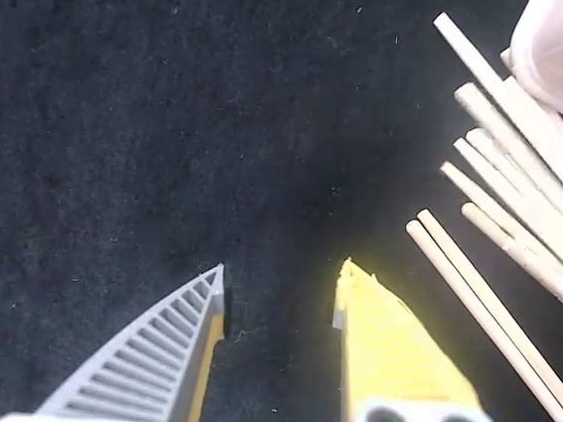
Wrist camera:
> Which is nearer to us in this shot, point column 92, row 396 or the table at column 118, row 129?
point column 92, row 396
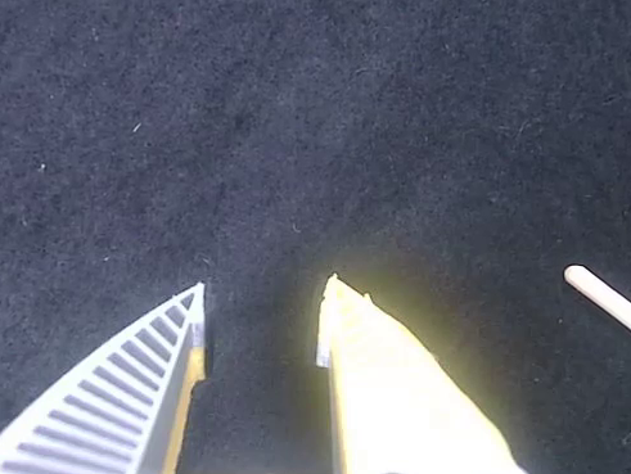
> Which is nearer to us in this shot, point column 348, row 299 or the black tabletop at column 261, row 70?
point column 348, row 299
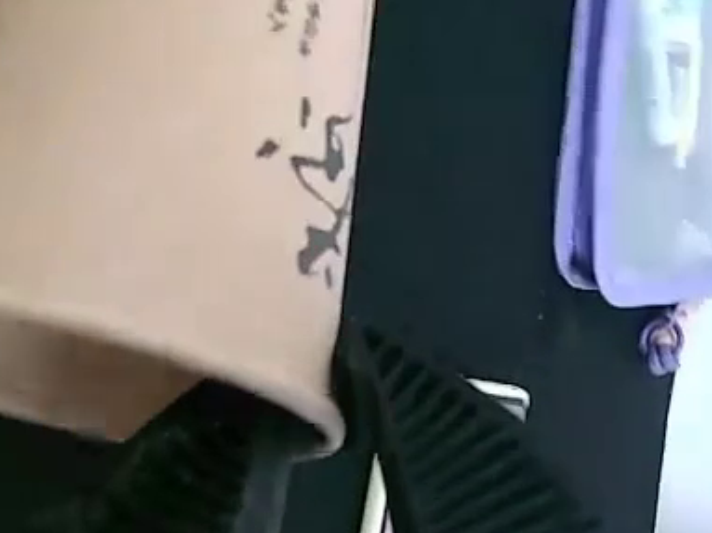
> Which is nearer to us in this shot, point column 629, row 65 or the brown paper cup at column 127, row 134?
brown paper cup at column 127, row 134
